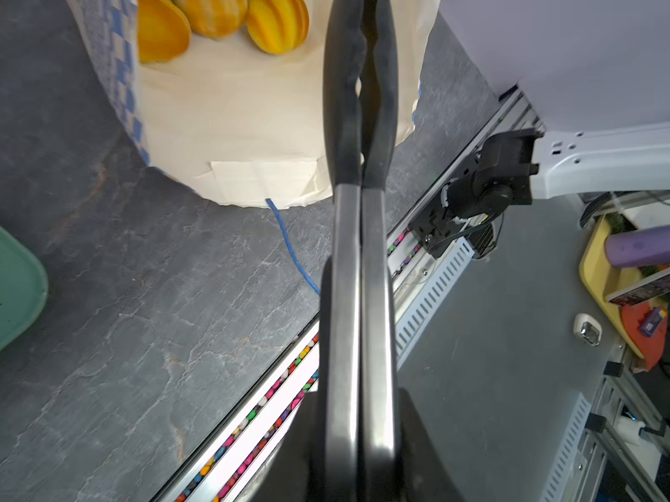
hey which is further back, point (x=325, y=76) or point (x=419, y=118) point (x=419, y=118)
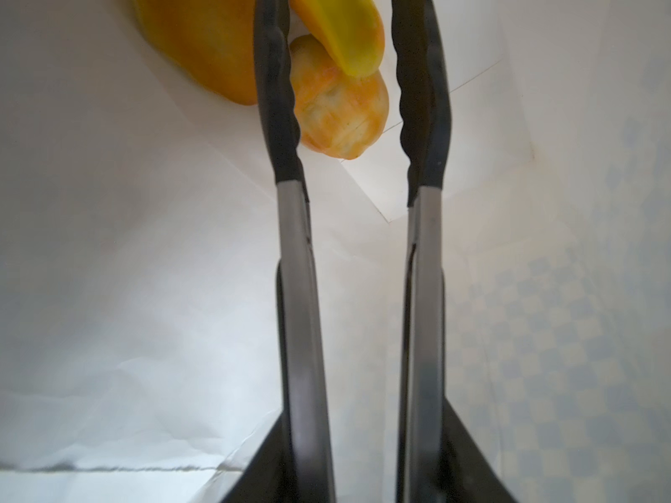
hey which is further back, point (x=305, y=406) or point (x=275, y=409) point (x=275, y=409)
